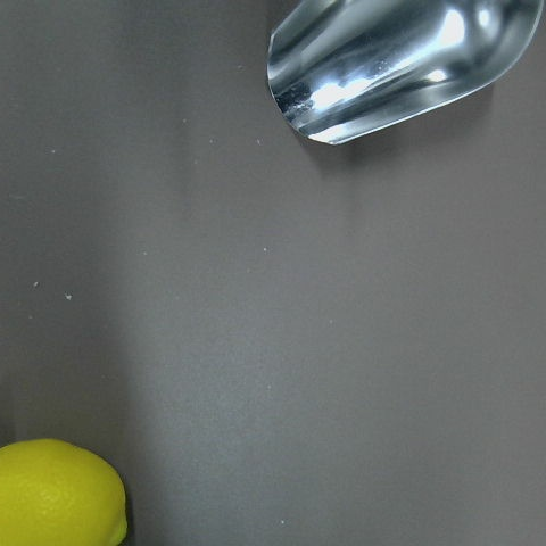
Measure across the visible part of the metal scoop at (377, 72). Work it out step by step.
Actual size ≈ 12.6 cm
Opposite edges: (267, 72), (504, 72)
Size in pixels = 504 − 267 = 237 px
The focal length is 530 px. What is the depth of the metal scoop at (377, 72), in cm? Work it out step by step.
Depth = focal length × actual size ÷ size in pixels = 530 × 12.6 ÷ 237 = 28.2 cm
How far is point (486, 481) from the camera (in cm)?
36.0
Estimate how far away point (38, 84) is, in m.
0.288
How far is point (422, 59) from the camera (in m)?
0.281
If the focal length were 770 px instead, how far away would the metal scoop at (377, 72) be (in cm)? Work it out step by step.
Depth = focal length × actual size ÷ size in pixels = 770 × 12.6 ÷ 237 = 40.9 cm
